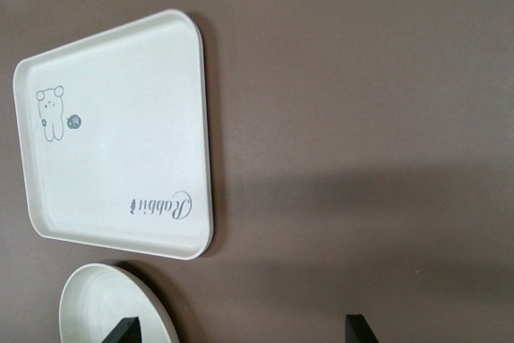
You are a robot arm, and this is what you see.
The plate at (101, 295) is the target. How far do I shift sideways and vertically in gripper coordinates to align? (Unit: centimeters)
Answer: Shift 18.3 centimeters to the left and 8.7 centimeters down.
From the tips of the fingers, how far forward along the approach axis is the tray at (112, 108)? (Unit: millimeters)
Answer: 214 millimeters or so.
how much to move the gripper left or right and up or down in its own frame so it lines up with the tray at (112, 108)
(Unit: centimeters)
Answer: In the gripper's frame, pointing the fingers straight at the tray at (112, 108) calls for a shift of 14.8 centimeters to the left and 12.7 centimeters up.
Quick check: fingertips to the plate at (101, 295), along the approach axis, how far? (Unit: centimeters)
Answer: About 23.9 centimeters, forward only.
